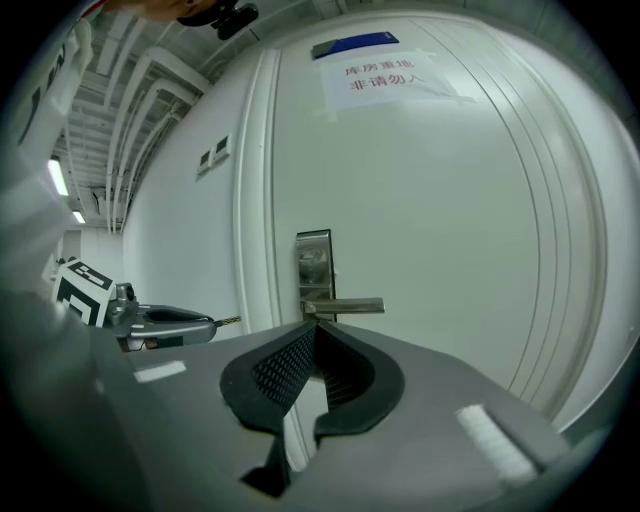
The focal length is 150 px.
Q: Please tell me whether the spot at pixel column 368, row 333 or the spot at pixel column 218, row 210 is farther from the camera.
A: spot at pixel column 218, row 210
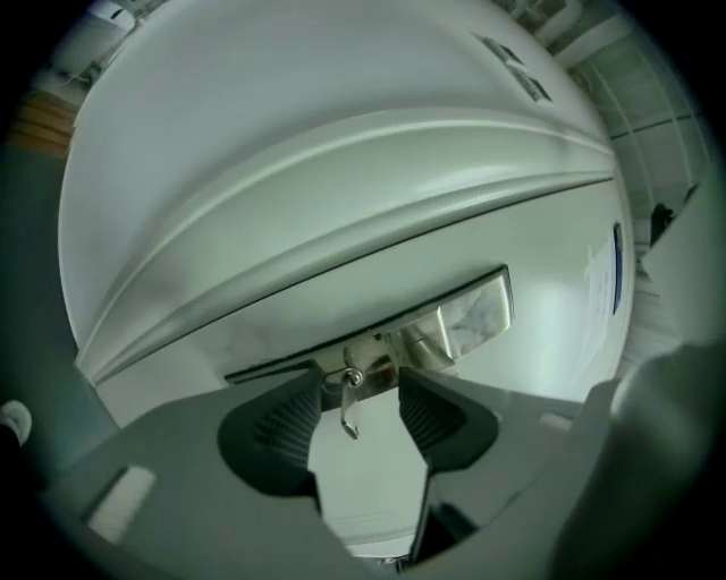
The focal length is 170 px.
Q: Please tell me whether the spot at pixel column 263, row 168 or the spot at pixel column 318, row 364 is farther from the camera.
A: spot at pixel column 318, row 364
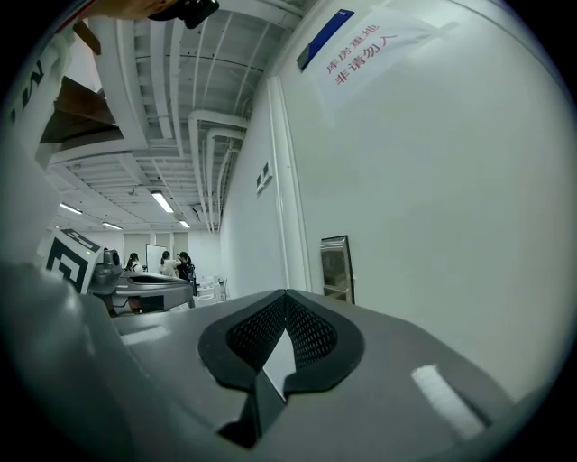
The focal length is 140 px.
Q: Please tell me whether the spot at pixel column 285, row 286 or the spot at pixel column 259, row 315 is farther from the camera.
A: spot at pixel column 285, row 286
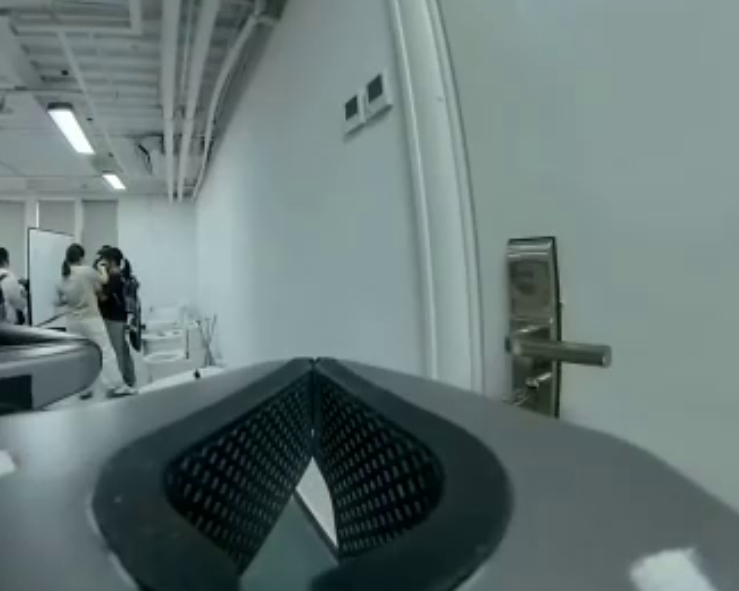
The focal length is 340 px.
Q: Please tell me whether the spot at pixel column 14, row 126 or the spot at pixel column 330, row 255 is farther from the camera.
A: spot at pixel column 14, row 126
